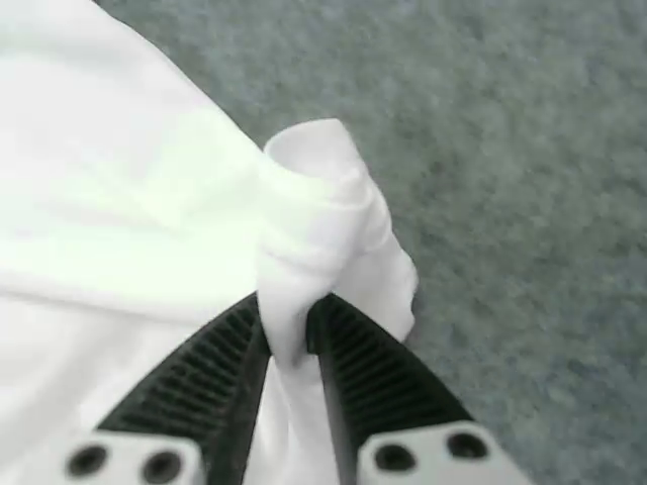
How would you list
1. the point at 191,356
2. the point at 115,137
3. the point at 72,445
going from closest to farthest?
the point at 72,445
the point at 191,356
the point at 115,137

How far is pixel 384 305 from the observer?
0.484 ft

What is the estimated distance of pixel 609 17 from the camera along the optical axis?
14.3 centimetres

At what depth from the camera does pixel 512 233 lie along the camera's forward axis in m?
0.152

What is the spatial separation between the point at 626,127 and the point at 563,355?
77 mm

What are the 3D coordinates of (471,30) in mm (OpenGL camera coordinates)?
(49, 65, -145)

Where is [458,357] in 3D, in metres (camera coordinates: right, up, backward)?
(0.048, -0.041, -0.157)

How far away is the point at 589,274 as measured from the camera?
15.2 cm

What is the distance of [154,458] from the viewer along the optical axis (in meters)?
0.073

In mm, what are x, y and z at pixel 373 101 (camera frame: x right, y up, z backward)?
(18, 44, -149)

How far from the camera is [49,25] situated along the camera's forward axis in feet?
0.473

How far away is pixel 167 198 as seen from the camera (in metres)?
0.148

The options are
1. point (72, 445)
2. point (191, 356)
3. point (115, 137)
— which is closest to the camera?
point (72, 445)

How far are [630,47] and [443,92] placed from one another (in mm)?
60

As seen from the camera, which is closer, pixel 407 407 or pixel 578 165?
pixel 407 407

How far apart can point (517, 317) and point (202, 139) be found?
4.69 inches

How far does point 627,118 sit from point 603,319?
0.066m

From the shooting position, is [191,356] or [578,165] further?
[578,165]

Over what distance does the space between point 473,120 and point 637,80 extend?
0.053m

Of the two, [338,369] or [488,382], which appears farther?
[488,382]

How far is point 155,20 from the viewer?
0.488ft

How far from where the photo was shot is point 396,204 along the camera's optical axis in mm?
152

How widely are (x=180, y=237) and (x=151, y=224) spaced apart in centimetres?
1.0
